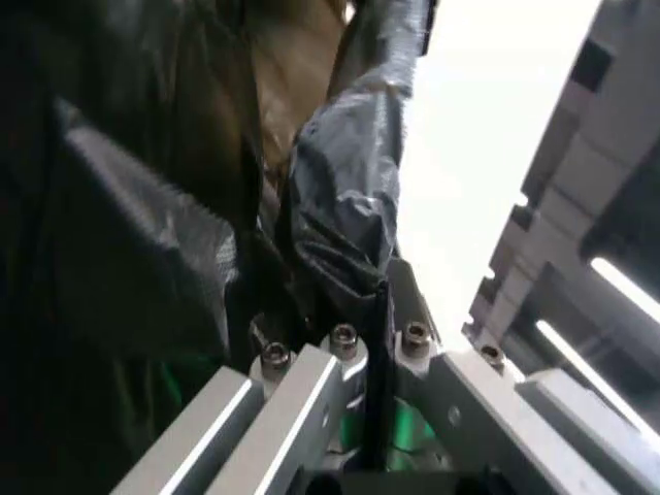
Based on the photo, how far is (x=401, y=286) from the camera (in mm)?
117

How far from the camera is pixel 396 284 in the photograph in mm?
118

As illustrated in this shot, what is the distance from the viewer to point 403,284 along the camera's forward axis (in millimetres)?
118
